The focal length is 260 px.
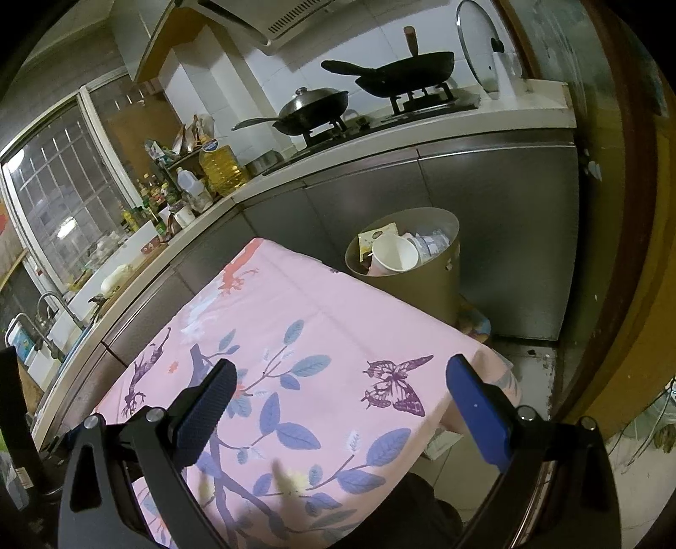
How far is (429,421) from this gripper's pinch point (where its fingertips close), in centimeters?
12.3

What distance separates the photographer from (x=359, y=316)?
299mm

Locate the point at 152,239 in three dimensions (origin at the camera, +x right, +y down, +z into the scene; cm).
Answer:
(-92.5, -24.1, 101.9)

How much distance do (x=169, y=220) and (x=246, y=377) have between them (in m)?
1.133

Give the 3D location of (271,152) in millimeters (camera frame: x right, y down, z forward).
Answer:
(-353, -695, 1158)

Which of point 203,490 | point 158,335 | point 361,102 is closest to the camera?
point 203,490

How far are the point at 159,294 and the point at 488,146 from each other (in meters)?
1.033

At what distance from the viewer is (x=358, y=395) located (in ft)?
0.759

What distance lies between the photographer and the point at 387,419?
7.97 inches

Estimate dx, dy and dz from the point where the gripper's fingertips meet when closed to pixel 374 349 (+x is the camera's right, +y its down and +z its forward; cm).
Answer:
(3.4, 2.6, 13.2)

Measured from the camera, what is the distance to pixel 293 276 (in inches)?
16.70

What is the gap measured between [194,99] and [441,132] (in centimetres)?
133.1

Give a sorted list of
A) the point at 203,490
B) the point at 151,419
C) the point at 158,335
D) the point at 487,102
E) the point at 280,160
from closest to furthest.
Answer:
1. the point at 151,419
2. the point at 203,490
3. the point at 487,102
4. the point at 158,335
5. the point at 280,160

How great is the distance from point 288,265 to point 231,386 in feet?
1.188

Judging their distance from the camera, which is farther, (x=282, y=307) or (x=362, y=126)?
(x=362, y=126)

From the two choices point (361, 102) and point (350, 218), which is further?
point (361, 102)

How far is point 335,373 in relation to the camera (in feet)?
0.853

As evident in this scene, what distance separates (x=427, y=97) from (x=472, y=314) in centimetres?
64.1

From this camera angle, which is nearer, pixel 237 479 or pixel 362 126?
pixel 237 479

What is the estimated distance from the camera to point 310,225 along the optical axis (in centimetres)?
84.7

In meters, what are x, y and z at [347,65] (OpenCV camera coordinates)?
(0.016, -0.496, 0.417)

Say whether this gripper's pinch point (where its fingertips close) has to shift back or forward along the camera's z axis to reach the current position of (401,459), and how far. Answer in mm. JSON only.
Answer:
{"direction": "forward", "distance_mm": 49}

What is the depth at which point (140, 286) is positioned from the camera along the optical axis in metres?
0.682

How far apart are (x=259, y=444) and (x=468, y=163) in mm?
603

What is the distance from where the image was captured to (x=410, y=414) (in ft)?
0.649

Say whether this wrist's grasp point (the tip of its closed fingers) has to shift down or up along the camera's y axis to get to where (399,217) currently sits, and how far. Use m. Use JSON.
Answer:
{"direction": "up", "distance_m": 0.180}

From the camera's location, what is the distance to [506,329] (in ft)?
2.345
